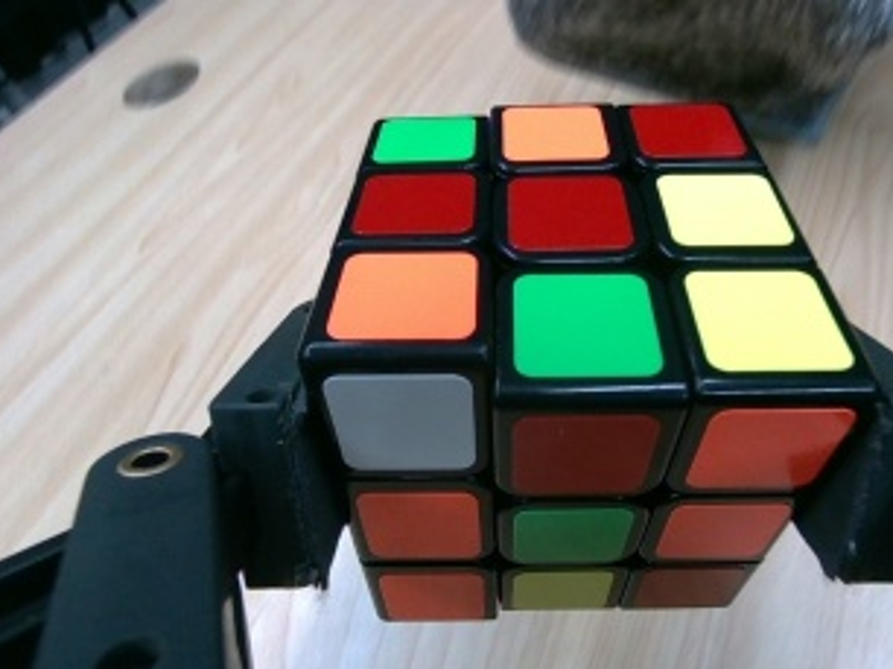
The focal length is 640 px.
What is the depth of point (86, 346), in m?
0.263
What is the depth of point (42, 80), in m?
1.775
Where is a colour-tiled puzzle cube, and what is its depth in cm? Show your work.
Pixel: (588, 378)
Opposite edges: (305, 371), (853, 344)
Apparent span = √((853 - 305)² + (371 - 344)²) = 549 px
Actual span ≈ 6.6 cm
Distance = focal length · actual span / apparent span = 640 · 6.6 / 549 = 7.7 cm
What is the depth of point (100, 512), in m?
0.064
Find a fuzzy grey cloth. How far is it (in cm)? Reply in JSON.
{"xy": [766, 54], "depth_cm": 20.9}
